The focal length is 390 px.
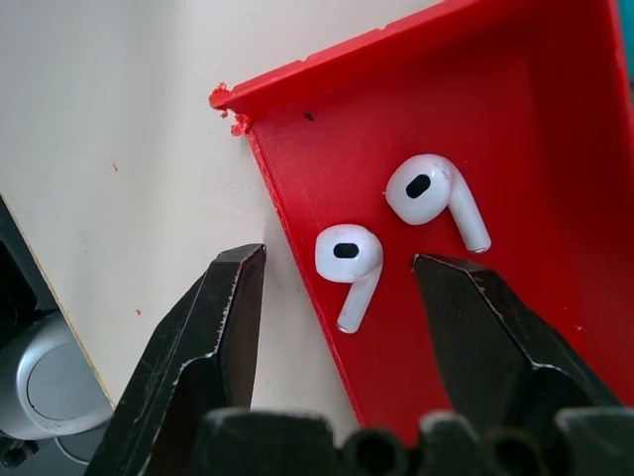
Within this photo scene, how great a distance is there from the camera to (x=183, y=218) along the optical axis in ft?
0.370

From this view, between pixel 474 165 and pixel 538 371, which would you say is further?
pixel 474 165

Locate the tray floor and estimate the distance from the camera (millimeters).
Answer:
(515, 149), 102 millimeters

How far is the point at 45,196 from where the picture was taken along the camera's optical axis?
113 mm

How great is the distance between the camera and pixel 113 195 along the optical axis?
11.2 cm

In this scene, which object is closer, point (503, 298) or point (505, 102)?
point (503, 298)

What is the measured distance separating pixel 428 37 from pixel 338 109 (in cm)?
2.9

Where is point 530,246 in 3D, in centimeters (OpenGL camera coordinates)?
(6.1, -0.2, -10.9)

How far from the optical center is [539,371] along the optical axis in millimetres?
60

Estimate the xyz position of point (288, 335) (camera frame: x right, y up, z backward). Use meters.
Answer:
(-0.007, -0.029, -0.114)

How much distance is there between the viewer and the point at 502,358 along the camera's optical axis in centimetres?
6.5

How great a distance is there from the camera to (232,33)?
10.2 cm

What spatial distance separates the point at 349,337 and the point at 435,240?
0.121ft

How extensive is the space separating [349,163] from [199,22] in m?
0.055

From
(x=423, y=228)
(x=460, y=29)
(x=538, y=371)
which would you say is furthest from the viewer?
(x=423, y=228)

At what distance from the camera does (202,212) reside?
11.2cm

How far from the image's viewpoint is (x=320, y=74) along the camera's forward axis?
0.280 feet

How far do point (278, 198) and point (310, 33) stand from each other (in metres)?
0.043
